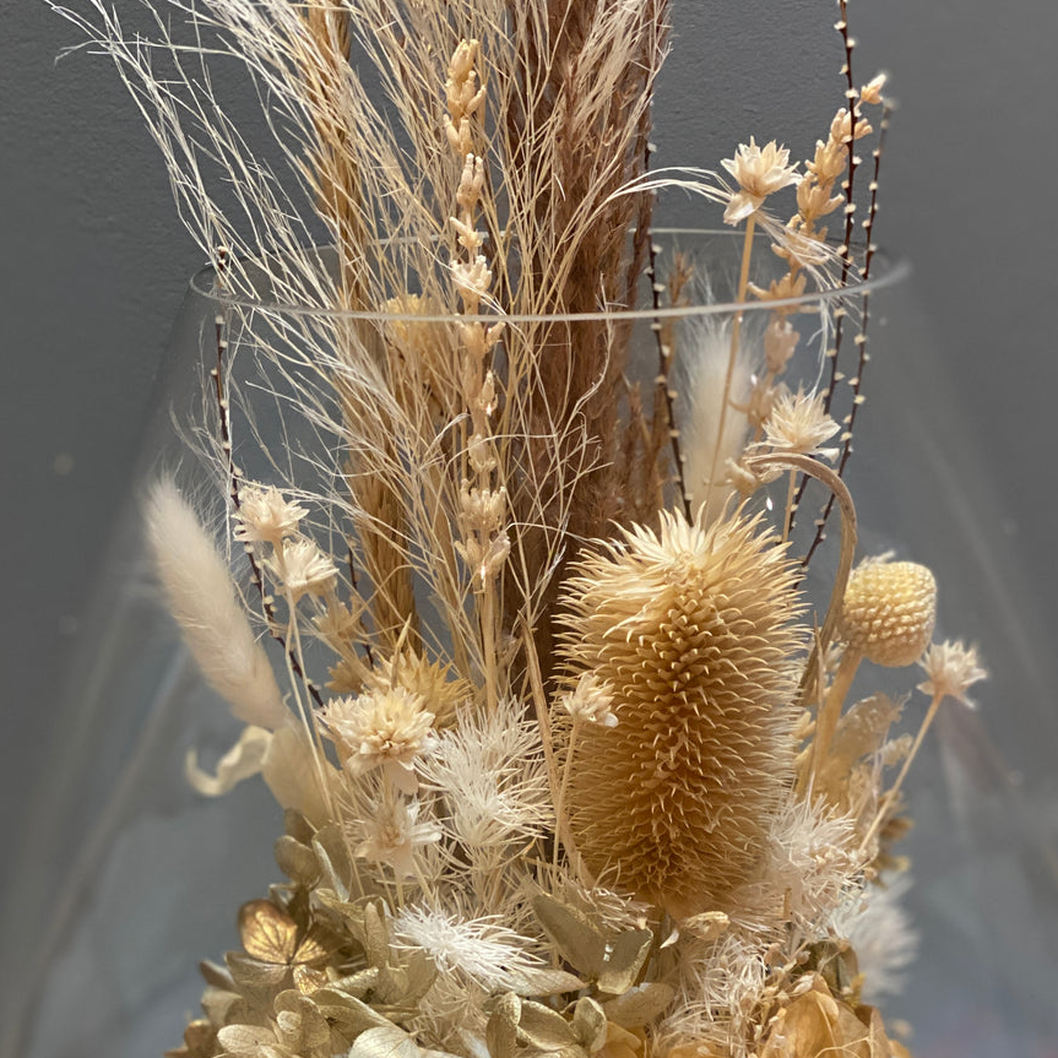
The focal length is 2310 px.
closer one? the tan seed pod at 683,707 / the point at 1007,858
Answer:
tan seed pod at 683,707
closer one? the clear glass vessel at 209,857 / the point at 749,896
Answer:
point at 749,896
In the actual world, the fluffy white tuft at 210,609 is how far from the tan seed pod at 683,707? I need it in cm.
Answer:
9.1
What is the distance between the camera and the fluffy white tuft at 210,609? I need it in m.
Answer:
0.410
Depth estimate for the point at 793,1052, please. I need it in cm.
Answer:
41.0
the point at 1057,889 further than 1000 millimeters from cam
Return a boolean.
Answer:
False
